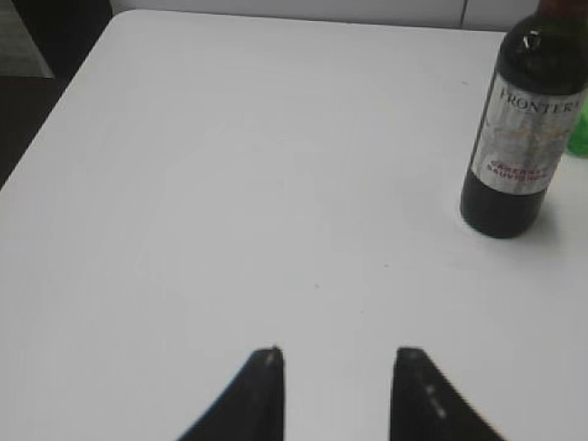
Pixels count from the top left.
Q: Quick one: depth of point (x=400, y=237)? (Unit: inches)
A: The camera is 18.0 inches from point (x=400, y=237).
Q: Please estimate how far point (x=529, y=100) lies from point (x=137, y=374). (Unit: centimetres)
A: approx 29.0 centimetres
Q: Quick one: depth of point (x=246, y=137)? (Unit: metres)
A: Its depth is about 0.547 metres.
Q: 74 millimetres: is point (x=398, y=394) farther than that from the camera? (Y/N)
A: Y
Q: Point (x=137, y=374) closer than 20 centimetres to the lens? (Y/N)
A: N
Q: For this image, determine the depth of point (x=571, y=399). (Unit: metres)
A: Point (x=571, y=399) sits about 0.357 metres away.
